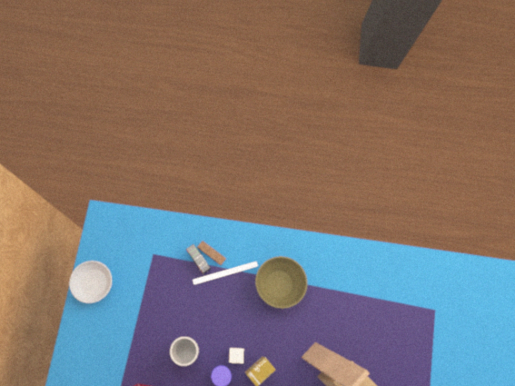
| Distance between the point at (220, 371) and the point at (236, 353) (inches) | 1.8 inches |
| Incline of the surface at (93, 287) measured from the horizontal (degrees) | 0 deg |
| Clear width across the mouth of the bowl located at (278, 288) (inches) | 3.9 inches |
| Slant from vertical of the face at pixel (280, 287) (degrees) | 90 deg |
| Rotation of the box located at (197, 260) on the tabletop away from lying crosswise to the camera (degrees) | 53 deg |
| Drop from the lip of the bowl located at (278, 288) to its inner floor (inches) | 1.5 inches |
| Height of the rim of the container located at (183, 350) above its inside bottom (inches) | 2.6 inches |
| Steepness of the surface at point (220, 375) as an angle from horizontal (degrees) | 0 deg |
